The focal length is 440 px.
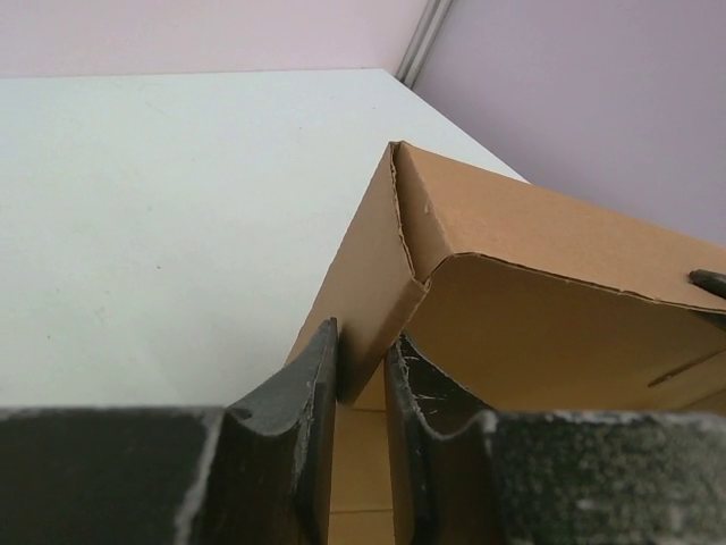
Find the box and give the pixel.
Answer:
(533, 295)

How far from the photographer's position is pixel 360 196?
442 millimetres

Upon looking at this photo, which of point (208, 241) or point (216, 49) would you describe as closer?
point (208, 241)

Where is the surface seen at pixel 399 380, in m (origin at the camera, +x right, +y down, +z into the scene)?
(0.007, 0.022, 0.093)

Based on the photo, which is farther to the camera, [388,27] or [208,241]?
[388,27]

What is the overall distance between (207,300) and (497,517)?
28.8 centimetres

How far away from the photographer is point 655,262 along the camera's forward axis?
0.512 ft

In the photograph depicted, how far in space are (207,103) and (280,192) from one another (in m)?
0.14

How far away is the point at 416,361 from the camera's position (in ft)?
0.34

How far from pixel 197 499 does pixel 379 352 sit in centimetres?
9.1

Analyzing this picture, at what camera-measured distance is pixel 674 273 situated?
0.16 meters

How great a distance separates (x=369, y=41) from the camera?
25.84 inches

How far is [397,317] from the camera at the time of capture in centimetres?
11.2

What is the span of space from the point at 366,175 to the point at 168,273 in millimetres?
249

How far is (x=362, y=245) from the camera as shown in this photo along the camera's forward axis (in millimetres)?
149

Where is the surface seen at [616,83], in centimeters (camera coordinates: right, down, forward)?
(33.5, -25.8, 58.8)

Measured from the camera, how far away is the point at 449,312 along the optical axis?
0.20 metres

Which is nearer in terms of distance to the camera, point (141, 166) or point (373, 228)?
point (373, 228)
